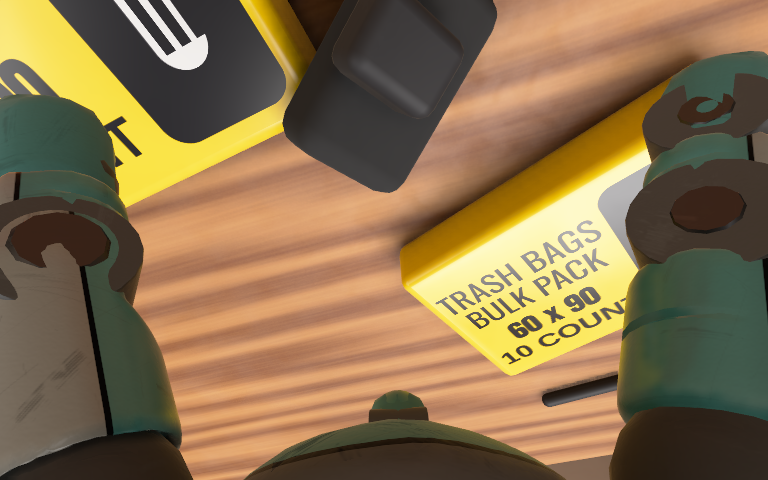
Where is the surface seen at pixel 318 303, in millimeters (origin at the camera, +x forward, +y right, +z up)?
(448, -65, -63)

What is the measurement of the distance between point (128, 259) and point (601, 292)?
377mm

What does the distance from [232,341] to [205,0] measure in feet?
1.15

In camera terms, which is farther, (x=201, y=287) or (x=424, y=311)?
(x=424, y=311)

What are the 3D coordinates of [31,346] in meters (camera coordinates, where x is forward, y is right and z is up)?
(0.058, -0.045, -0.013)

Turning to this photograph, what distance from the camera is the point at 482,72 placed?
30.5cm

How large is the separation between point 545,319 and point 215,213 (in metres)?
0.29

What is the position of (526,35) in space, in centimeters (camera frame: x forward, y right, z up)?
(29.1, 9.1, 13.1)

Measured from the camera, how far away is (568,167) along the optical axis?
31.8 centimetres

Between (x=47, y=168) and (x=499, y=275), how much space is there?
320 millimetres

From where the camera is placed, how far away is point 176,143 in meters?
0.28

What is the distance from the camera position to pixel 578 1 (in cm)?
27.9

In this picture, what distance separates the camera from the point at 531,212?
32.2cm

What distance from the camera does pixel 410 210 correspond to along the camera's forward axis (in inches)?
14.87

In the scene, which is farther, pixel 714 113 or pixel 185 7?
pixel 185 7

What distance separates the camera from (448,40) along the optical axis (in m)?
0.20

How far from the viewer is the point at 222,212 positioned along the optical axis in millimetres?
373

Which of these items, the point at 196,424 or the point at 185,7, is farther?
the point at 196,424

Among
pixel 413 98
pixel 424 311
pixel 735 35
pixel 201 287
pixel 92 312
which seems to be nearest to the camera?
pixel 92 312

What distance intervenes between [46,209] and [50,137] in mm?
20

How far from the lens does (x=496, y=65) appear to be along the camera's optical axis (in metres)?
0.30

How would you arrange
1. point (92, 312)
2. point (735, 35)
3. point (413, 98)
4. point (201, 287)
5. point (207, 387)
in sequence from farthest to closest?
1. point (207, 387)
2. point (201, 287)
3. point (735, 35)
4. point (413, 98)
5. point (92, 312)

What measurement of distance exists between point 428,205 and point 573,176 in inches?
4.48
